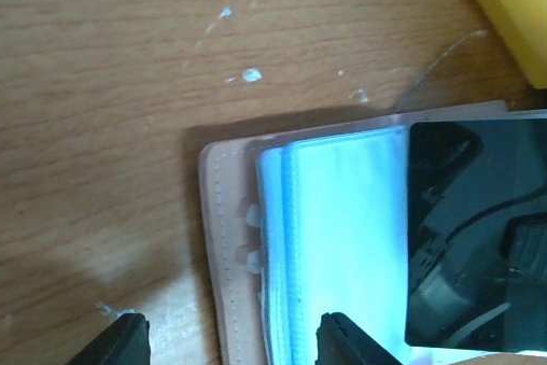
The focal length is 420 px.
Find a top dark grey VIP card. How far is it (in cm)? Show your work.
Location: (491, 181)
Endpoints: (489, 350), (492, 120)
Size in the image = √((492 − 489)² + (350 − 120)²) = 230 px
Actual size ≈ 8.2 cm
Depth = focal length × actual size ÷ size in the image = 420 × 8.2 ÷ 230 = 15.0 cm
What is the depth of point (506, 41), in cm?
17.7
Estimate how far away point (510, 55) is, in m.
0.209
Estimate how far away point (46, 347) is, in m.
0.094
